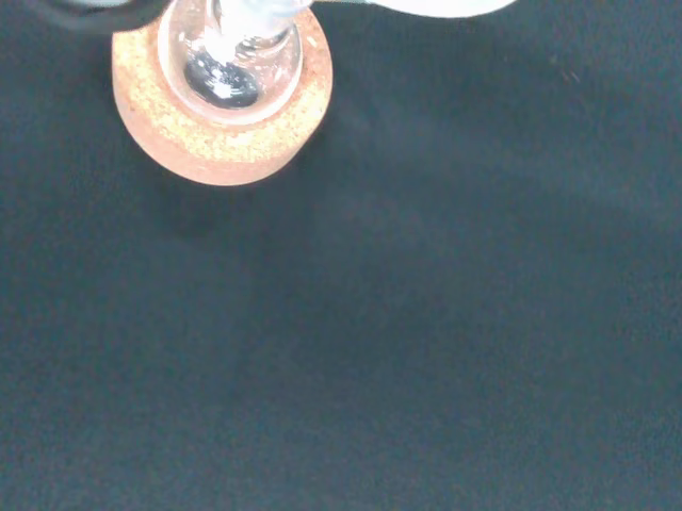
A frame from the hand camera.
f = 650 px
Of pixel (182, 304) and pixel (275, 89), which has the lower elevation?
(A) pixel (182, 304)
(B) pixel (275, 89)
A
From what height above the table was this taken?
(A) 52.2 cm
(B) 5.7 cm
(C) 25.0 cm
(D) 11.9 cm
C
